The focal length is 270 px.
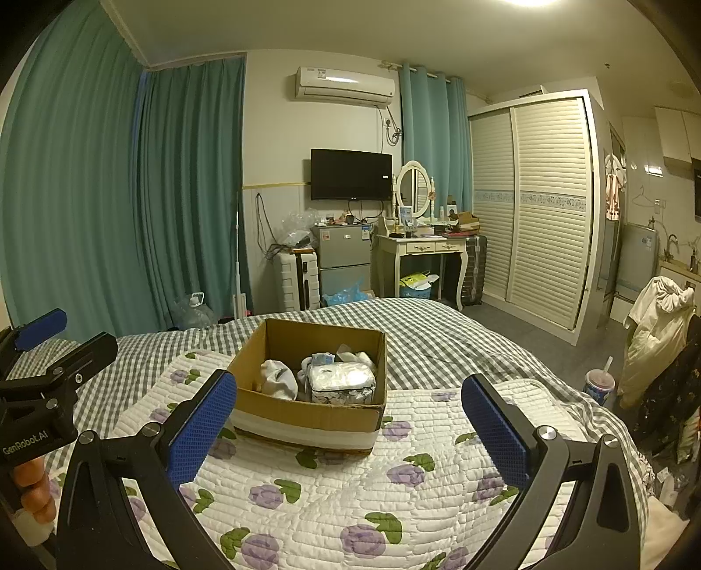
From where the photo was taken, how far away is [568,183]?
1.401m

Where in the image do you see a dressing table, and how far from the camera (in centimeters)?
[420, 247], 204.6 centimeters

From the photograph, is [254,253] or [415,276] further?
[415,276]

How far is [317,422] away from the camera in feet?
0.979

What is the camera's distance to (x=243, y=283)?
2.053 meters

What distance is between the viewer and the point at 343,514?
8.67 inches

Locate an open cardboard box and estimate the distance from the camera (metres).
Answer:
(307,415), 0.295 metres

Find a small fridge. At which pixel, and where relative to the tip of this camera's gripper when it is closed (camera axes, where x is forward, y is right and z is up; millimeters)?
(342, 259), offset (1773, -62, 280)

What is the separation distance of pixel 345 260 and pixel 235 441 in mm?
1661

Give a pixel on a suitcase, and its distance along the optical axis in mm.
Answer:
(298, 281), 1816 mm

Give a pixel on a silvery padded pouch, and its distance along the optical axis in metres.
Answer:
(342,382), 0.314 metres

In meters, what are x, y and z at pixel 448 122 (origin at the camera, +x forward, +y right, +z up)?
(2.136, 0.962, 1.682)

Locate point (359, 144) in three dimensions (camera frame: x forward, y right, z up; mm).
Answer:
(2034, 72, 1266)

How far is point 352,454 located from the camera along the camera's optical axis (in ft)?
1.076

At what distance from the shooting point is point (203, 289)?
78.07 inches

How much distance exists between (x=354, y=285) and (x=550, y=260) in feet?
5.286

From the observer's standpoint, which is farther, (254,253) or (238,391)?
(254,253)

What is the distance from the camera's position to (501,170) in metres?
2.026

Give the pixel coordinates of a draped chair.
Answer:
(657, 338)

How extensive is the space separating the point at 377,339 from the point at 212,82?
2.384 m

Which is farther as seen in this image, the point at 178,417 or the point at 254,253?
the point at 254,253

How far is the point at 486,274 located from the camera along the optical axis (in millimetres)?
2459

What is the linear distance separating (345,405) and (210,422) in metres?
0.232
